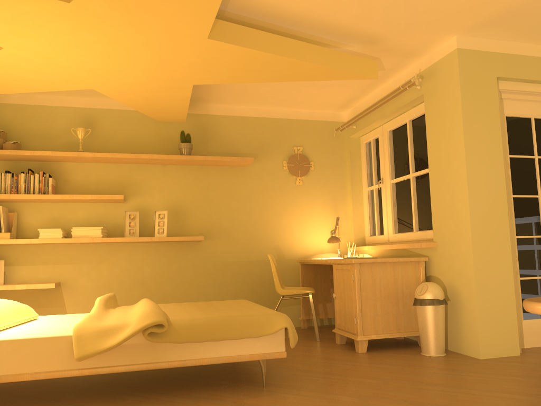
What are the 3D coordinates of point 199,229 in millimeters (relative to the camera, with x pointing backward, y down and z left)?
(-4878, 272, 740)

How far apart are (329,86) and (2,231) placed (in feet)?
10.8

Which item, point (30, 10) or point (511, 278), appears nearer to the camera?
point (30, 10)

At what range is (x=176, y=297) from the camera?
15.5 feet

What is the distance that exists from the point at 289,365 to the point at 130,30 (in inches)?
96.2

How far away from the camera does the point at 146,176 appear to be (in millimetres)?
4797

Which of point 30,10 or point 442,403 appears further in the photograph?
point 30,10

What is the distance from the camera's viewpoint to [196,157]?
15.3 feet

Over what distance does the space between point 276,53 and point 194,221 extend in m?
2.19

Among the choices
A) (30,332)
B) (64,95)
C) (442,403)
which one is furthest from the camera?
(64,95)

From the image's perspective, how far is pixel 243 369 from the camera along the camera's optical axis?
319cm

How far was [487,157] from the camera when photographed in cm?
353

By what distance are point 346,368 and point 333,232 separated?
1801mm

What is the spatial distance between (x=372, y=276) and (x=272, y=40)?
196 cm

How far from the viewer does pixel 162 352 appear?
2568 millimetres

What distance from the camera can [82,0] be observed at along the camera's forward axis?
252cm

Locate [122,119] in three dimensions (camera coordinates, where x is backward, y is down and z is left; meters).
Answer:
(-4.80, -0.85, 1.51)

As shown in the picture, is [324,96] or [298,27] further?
[324,96]

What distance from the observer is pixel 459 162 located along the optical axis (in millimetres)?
3537

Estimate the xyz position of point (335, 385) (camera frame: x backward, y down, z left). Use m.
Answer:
(-2.75, 1.07, -0.38)

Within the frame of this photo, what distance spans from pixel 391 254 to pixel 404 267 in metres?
0.65

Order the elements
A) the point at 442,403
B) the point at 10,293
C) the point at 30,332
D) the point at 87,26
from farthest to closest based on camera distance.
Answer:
the point at 10,293
the point at 87,26
the point at 30,332
the point at 442,403

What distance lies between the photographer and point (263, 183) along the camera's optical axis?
512 cm
